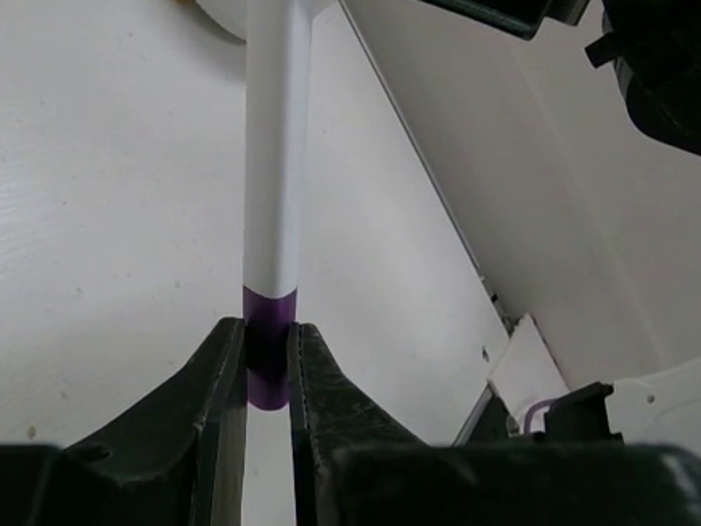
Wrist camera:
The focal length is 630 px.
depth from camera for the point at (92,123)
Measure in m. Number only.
0.371

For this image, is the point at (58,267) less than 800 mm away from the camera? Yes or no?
yes

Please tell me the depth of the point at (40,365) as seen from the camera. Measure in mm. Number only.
290

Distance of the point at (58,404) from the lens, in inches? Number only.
11.4

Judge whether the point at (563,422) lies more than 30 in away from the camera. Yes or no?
no

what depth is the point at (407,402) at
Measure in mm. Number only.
537

